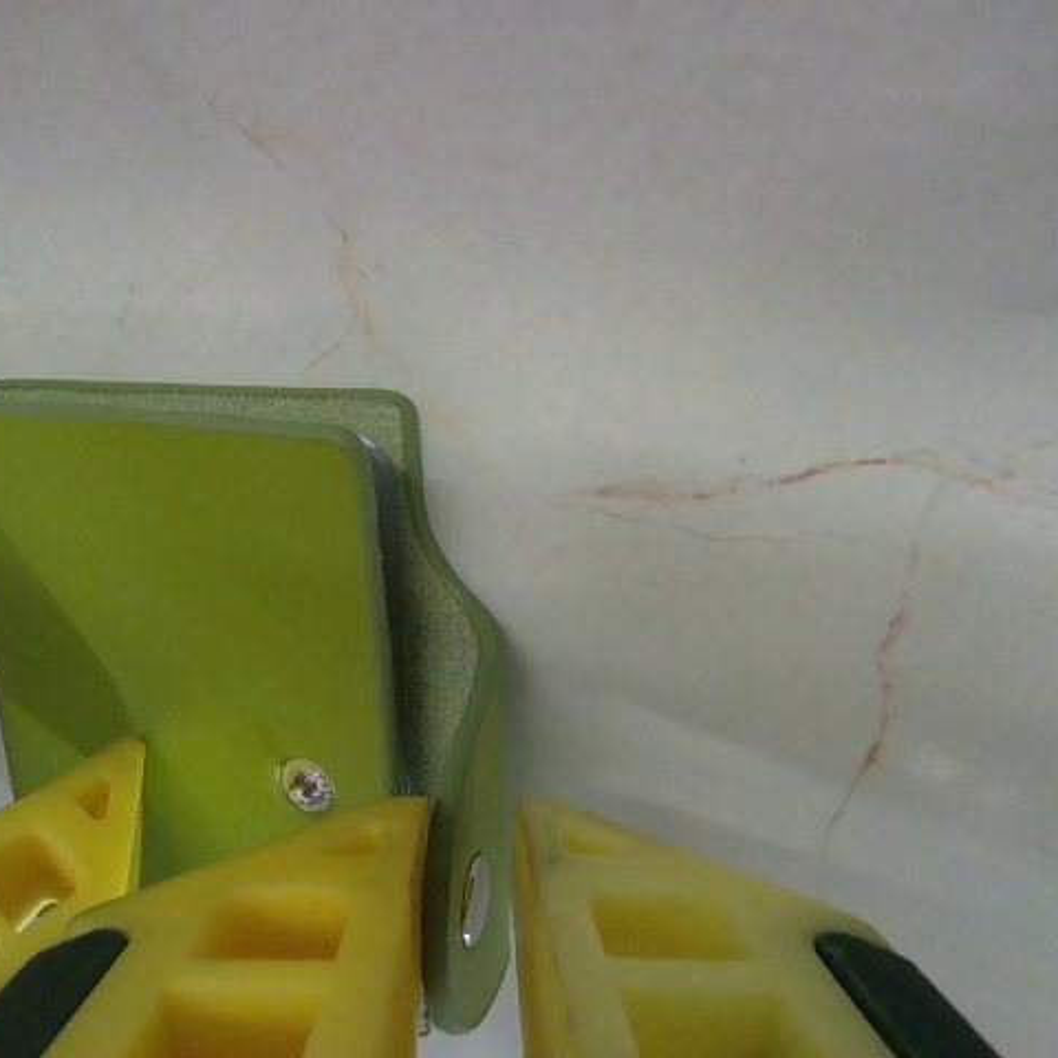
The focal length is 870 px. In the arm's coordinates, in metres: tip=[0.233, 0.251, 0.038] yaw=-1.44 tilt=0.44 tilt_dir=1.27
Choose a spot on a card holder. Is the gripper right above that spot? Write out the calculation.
Card holder: at (166, 594)
Where the gripper would land: (488, 814)
Offset right in the image ≈ -0.048 m
Offset up in the image ≈ 0.017 m
Image right, in the arm's axes = (cos(yaw), sin(yaw)) = (cos(-1.44), sin(-1.44)) = (0.130, -0.991)
Image up, in the arm's axes = (-sin(yaw), cos(yaw)) = (0.991, 0.130)
Move = offset right × image right + offset up × image up = -0.048 × (0.130, -0.991) + 0.017 × (0.991, 0.130) = (0.011, 0.050) m
Target = tip + move = (0.233, 0.251) + (0.011, 0.050) = (0.244, 0.301) m
Length of the move = √(0.011² + 0.050²) = 0.051 m
Lined up (within 0.02 m)? 0.051 ≥ 0.02, so no
